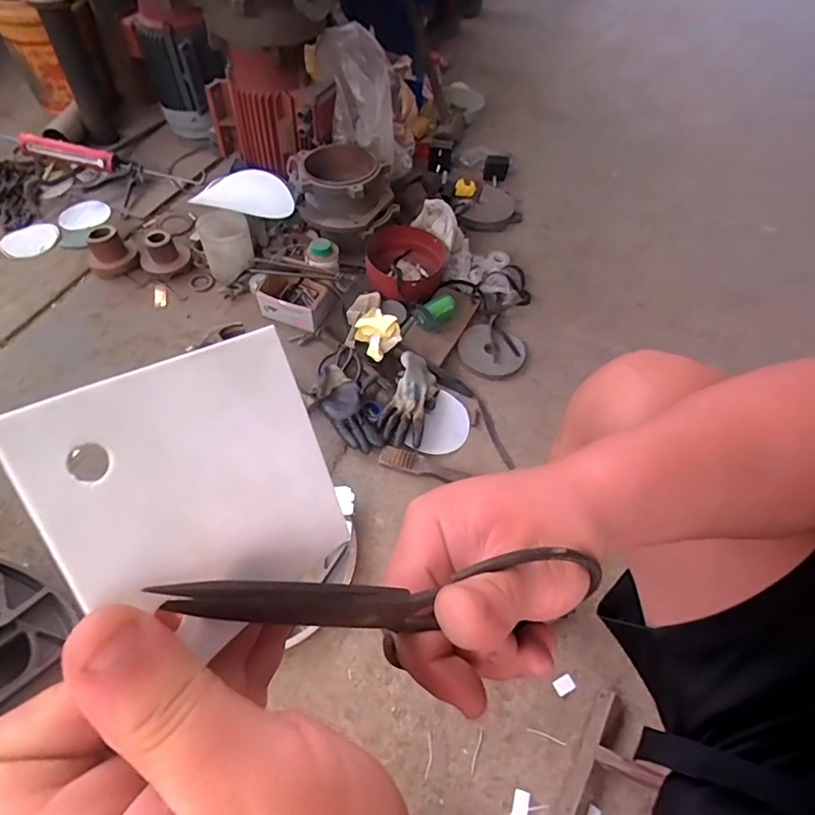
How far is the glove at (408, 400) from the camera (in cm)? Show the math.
Edge pixels: (424, 358), (395, 447)
Real size ≈ 20.0 cm
Size in pixels = √((424 - 395)² + (447 - 358)²) = 94 px
Focal length ≈ 500 px
Depth = focal length · real size / size in pixels = 500 · 20.0 / 94 = 106.4 cm
